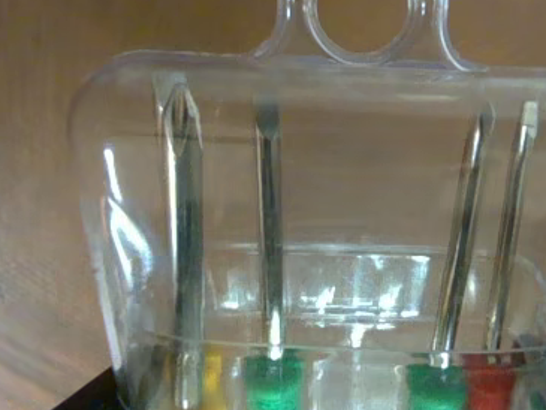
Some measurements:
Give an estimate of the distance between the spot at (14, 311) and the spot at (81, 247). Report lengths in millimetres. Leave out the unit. 40
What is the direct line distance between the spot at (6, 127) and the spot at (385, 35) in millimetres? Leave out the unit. 156
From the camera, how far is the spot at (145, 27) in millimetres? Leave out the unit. 198
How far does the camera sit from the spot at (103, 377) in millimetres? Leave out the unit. 80
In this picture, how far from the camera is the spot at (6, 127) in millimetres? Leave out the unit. 207
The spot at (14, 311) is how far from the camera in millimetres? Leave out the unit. 221
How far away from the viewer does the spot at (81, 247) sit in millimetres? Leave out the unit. 215
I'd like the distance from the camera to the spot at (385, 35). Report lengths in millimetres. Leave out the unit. 193
